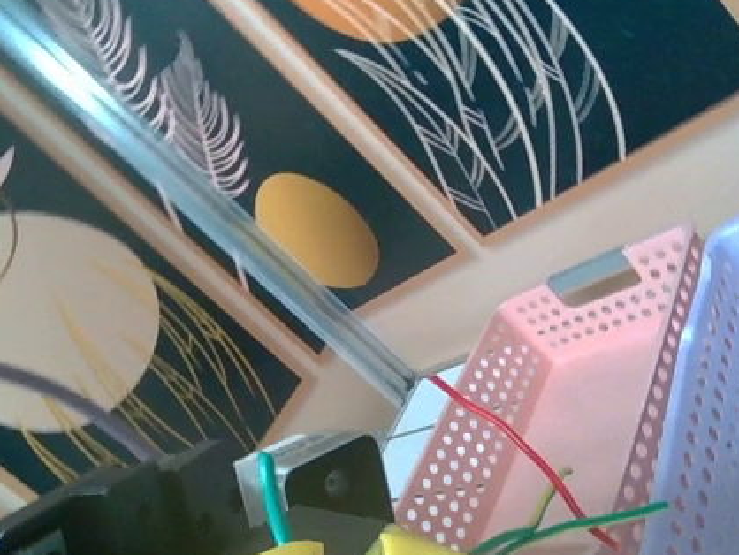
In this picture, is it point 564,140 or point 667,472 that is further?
point 564,140

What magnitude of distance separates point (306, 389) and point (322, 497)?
0.704 metres

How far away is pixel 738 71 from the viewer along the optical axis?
21.27 inches

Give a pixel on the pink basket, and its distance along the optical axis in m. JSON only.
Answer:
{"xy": [568, 366], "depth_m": 0.658}

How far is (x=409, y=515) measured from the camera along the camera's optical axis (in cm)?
54.2

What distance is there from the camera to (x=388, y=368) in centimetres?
96.7

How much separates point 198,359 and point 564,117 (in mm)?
494

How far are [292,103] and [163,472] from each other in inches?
24.82

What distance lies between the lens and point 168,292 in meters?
0.846

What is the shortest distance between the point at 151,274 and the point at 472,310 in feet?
1.284

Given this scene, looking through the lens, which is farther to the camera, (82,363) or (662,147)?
(82,363)

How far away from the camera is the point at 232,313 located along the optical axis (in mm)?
885

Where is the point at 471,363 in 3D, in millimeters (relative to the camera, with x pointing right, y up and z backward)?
(91, -78, -632)

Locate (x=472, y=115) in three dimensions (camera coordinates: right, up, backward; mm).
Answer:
(96, 150, -666)

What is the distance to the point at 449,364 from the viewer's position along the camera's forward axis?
89.0 centimetres

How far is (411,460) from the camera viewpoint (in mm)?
762

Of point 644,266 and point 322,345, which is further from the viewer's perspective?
point 322,345

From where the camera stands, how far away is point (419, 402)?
856 millimetres
